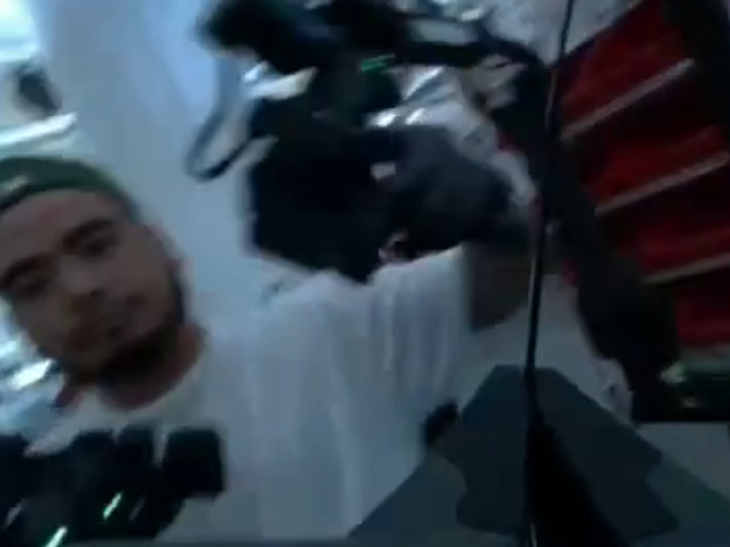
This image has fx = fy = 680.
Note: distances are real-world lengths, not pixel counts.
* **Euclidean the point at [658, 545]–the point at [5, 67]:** 3.3 meters.
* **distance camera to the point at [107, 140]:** 1.3 meters.
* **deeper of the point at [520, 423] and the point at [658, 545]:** The point at [520, 423].
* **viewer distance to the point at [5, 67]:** 2.9 meters.
